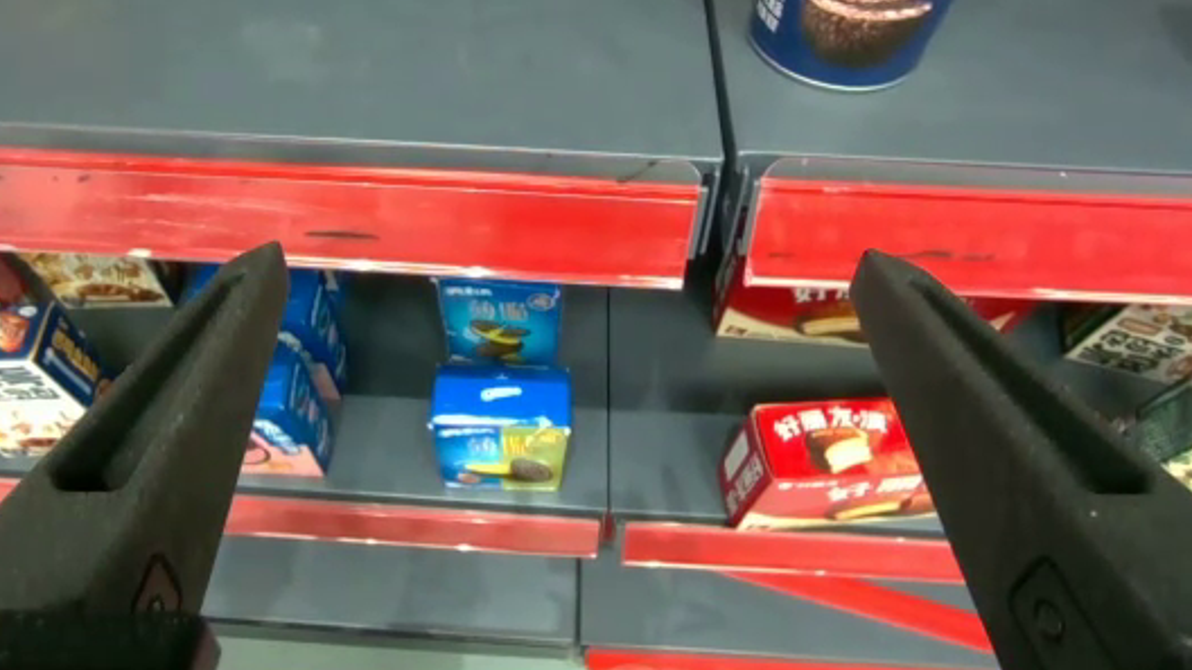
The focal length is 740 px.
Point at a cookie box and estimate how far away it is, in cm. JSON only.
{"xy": [497, 407], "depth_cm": 51.6}
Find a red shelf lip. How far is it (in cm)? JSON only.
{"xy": [1010, 244], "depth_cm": 28.0}
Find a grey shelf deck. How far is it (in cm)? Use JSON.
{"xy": [459, 25], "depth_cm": 30.9}
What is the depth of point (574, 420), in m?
0.632
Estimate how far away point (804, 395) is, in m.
0.639
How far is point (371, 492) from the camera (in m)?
0.590
